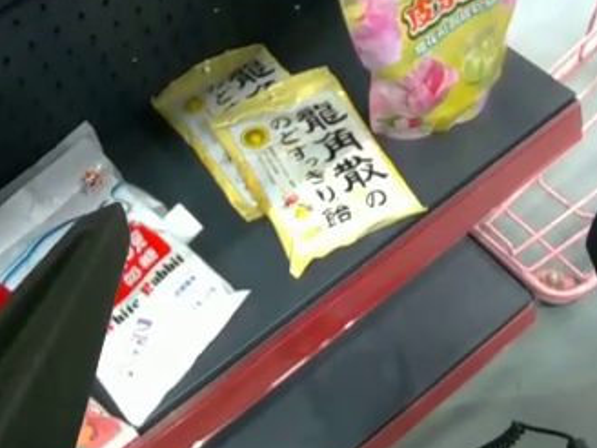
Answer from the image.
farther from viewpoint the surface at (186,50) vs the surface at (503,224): the surface at (503,224)
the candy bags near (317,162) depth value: 21.3 inches
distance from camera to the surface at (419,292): 35.6 inches
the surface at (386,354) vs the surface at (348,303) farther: the surface at (386,354)
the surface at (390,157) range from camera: 22.3 inches
